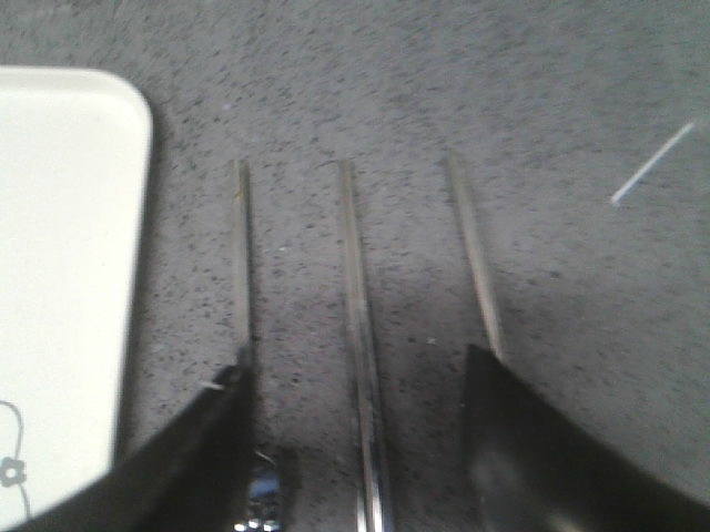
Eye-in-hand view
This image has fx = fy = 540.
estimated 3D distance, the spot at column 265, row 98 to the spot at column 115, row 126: 7.6 cm
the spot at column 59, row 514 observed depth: 6.5 cm
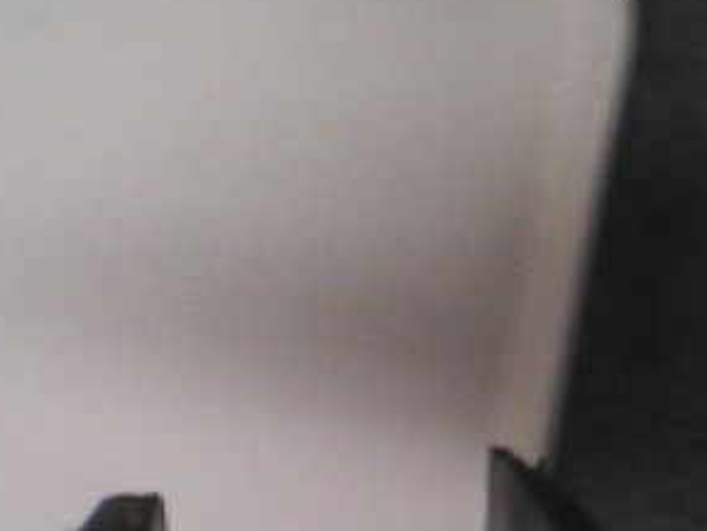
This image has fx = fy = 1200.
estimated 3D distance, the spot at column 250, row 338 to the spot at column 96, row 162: 4.3 cm
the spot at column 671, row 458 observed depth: 23.0 cm
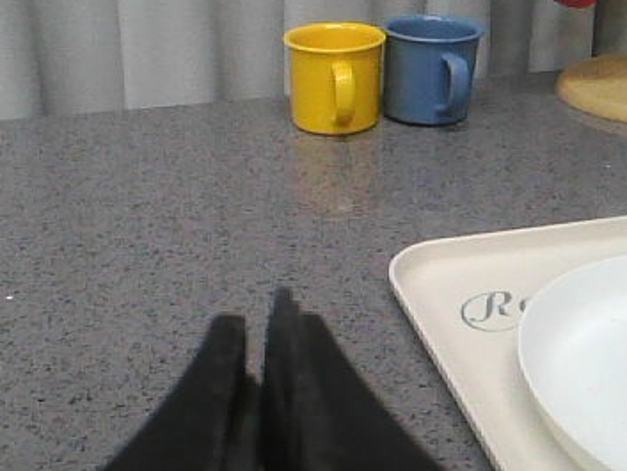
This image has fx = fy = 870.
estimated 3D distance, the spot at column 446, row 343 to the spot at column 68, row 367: 17.4 cm
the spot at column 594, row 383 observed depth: 38.2 cm
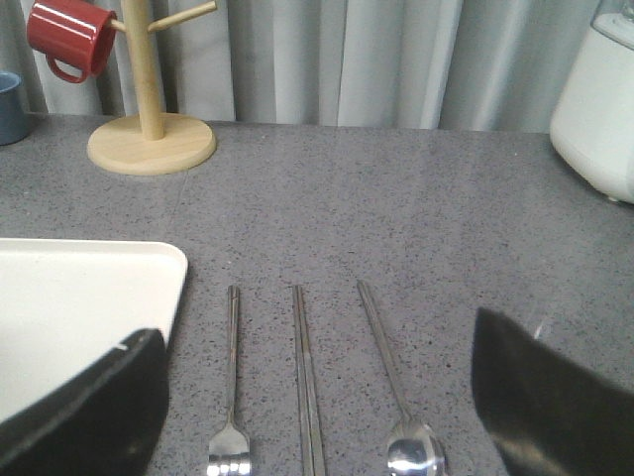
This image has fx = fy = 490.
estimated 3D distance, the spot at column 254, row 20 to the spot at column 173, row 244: 33.0 cm
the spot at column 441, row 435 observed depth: 31.6 cm
